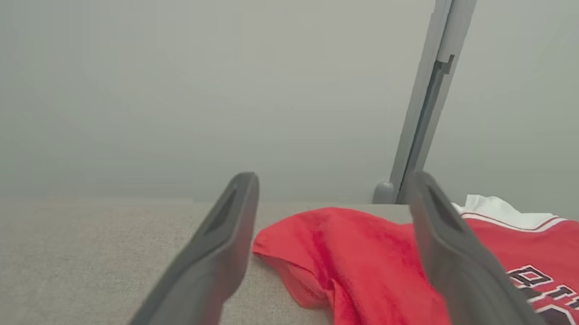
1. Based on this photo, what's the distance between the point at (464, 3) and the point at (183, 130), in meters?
Straight line: 0.512m.
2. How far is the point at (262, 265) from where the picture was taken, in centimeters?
Approximately 32.3cm.
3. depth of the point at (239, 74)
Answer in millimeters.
Depth: 606mm.
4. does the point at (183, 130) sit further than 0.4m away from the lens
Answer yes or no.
yes
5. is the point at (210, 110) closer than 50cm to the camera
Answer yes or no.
no
